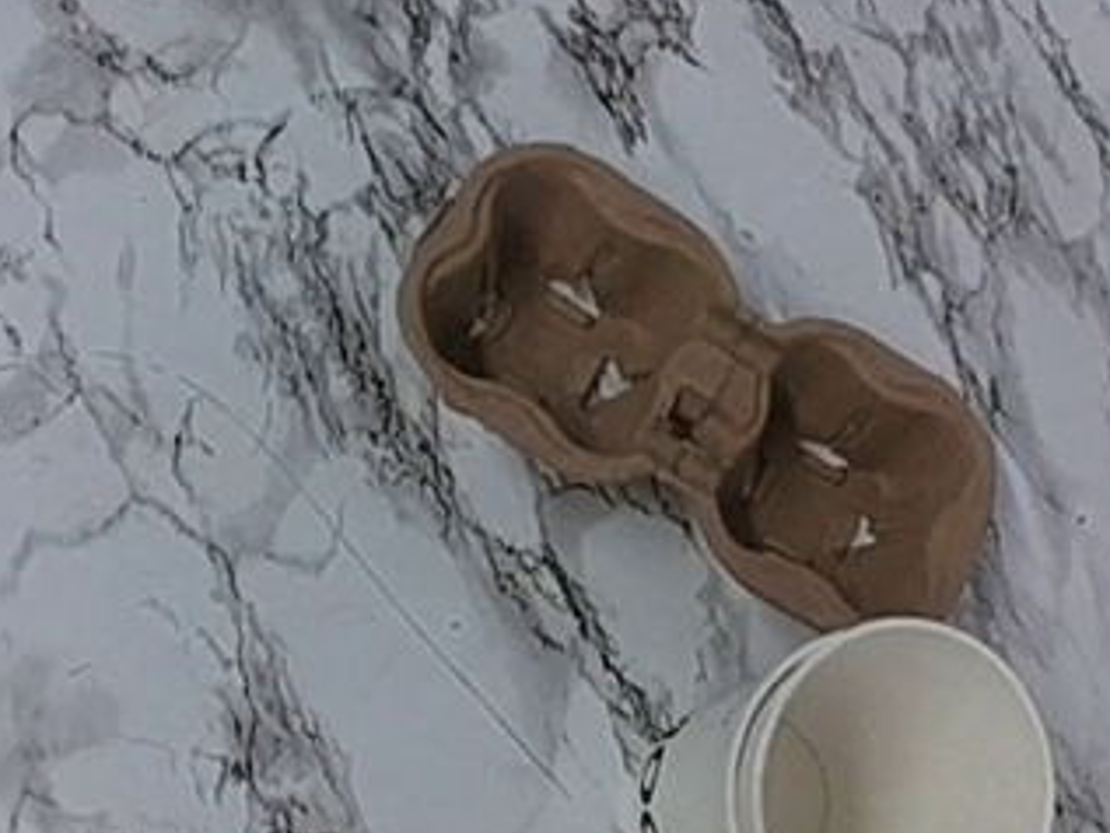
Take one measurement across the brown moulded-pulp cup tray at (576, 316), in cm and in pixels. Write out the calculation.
Actual span: about 21.4 cm
Edges: (431, 224), (971, 569)
Span in pixels = sqrt((971 - 431)^2 + (569 - 224)^2) = 641 px
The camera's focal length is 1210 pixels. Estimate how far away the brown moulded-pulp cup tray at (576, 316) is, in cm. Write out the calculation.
Distance = focal length * actual span / span in pixels = 1210 * 21.4 / 641 = 40.4 cm
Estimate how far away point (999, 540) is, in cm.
45.5
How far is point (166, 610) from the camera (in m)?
0.36
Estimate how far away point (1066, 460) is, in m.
0.48
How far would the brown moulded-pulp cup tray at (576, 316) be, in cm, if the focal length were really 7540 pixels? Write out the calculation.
Distance = focal length * actual span / span in pixels = 7540 * 21.4 / 641 = 251.7 cm
